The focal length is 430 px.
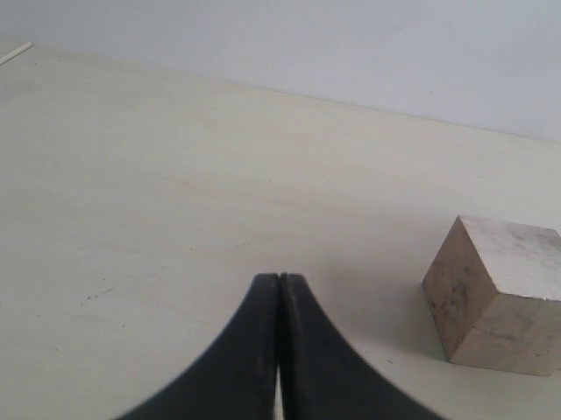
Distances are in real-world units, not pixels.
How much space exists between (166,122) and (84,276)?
0.26m

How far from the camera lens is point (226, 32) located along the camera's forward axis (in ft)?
2.07

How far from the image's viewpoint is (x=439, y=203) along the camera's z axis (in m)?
0.48

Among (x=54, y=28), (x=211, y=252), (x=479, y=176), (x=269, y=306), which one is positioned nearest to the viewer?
(x=269, y=306)

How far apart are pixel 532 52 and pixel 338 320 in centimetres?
50.7

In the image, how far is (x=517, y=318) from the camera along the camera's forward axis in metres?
0.28

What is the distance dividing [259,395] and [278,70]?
2.057 ft

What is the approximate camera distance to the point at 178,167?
1.515 ft

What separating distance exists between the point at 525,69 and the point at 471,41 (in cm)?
9.3

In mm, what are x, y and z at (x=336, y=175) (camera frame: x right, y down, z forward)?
(66, -18, 497)

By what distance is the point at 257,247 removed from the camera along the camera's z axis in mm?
379

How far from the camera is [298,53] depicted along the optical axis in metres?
0.64

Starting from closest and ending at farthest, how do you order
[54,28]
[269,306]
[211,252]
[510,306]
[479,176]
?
1. [269,306]
2. [510,306]
3. [211,252]
4. [479,176]
5. [54,28]

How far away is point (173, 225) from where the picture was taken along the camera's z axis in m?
0.39

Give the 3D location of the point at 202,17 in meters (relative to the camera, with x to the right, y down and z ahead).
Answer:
(-0.109, -0.249, 0.622)

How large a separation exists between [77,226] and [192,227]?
95mm

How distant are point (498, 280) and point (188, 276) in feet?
0.72

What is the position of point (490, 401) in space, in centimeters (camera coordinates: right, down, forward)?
(14.1, 14.1, 29.1)

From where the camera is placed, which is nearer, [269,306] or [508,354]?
[269,306]

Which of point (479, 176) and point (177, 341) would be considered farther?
point (479, 176)

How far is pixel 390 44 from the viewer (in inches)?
24.23

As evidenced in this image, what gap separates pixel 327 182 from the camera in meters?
0.48
